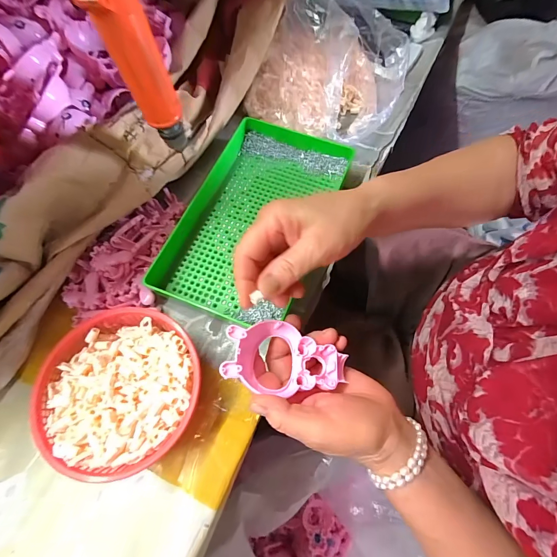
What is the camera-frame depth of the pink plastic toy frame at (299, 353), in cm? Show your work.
Edges: (222, 363), (345, 382)
Actual size across the line of sight ≈ 10.1 cm
Apparent size = sqrt((345 - 222)^2 + (382 - 363)^2) = 124 px
Focal length ≈ 320 px
Depth = focal length * actual size / apparent size = 320 * 10.1 / 124 = 26.1 cm
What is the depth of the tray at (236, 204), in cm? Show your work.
Edges: (288, 129), (209, 313)
Actual size across the line of sight ≈ 22.9 cm
Apparent size = sqrt((288 - 209)^2 + (313 - 129)^2) = 200 px
Depth = focal length * actual size / apparent size = 320 * 22.9 / 200 = 36.6 cm
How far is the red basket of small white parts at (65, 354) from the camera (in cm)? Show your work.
Edges: (115, 307), (115, 481)
Actual size across the line of sight ≈ 15.7 cm
Apparent size = 481 - 307 = 174 px
Depth = focal length * actual size / apparent size = 320 * 15.7 / 174 = 28.9 cm
